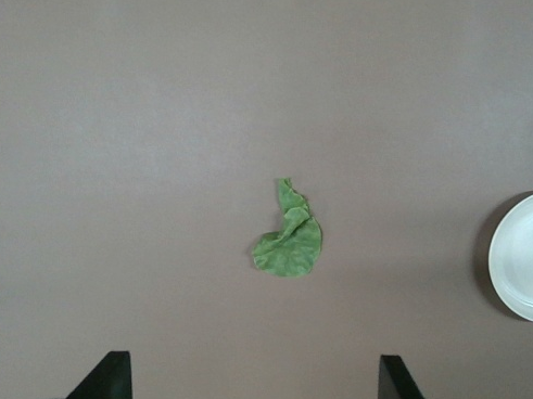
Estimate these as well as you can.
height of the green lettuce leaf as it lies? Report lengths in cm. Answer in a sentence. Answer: It's 1.6 centimeters tall.
